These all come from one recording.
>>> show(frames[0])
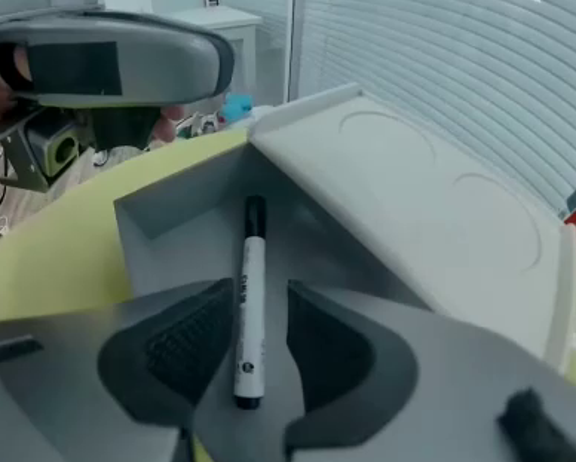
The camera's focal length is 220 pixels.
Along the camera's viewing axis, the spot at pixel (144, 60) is 6 cm out.
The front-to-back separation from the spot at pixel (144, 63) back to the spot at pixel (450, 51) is 22 cm.
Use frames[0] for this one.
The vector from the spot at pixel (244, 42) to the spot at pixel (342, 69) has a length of 55 cm.
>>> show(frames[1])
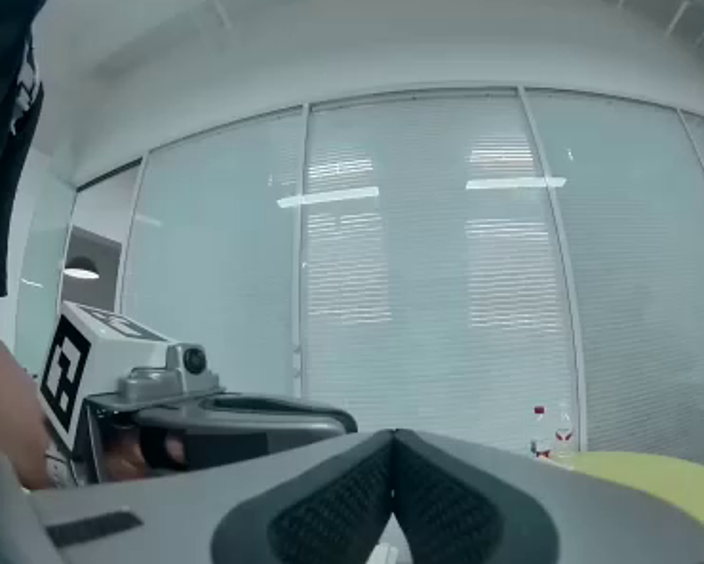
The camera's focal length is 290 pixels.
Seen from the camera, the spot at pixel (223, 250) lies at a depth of 138 cm.
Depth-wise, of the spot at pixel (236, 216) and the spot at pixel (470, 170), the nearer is the spot at pixel (470, 170).
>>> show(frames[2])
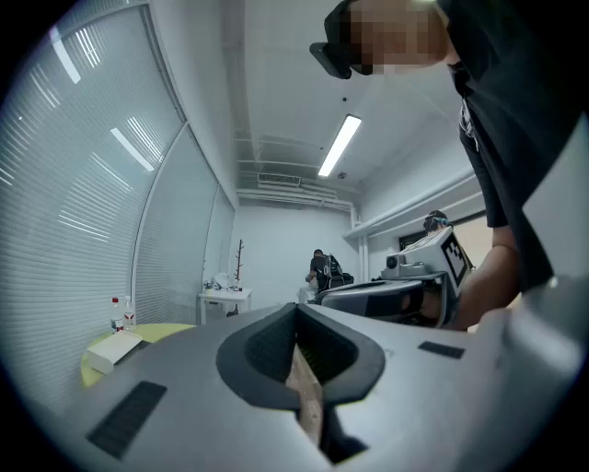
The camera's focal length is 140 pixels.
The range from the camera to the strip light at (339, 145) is 180 cm.
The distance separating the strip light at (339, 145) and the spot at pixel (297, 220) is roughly 210 cm.
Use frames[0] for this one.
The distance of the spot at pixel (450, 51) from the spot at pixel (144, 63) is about 49 cm.
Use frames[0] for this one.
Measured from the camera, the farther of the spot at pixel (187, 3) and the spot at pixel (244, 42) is the spot at pixel (187, 3).
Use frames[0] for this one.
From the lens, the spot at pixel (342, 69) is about 54 cm away.
